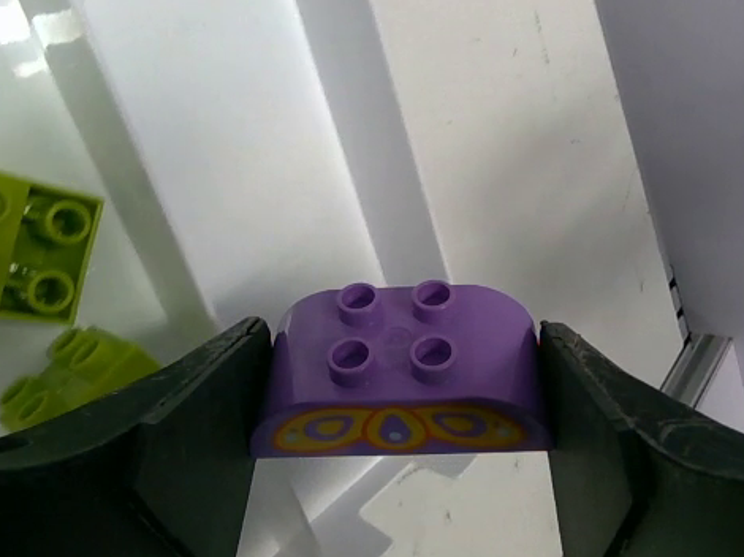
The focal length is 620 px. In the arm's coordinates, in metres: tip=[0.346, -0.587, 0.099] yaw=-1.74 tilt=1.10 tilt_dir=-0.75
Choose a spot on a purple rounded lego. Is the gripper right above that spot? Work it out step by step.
Purple rounded lego: pixel (399, 372)
Where the gripper would land: (404, 335)
Gap right in the picture ≈ -0.021 m
Gap up in the picture ≈ -0.003 m
Picture right, in the arm's axes = (cos(yaw), sin(yaw)) = (cos(-1.74), sin(-1.74)) = (-0.168, -0.986)
Picture up, in the arm's axes = (-sin(yaw), cos(yaw)) = (0.986, -0.168)
Move = gap right * picture right + gap up * picture up = -0.021 * (-0.168, -0.986) + (-0.003) * (0.986, -0.168) = (0.001, 0.021) m
Goal = tip + move = (0.346, -0.587) + (0.001, 0.021) = (0.347, -0.566) m
Length of the move = sqrt(0.001^2 + 0.021^2) = 0.021 m
Lined up (within 0.02 m)? 0.021 >= 0.02, so no
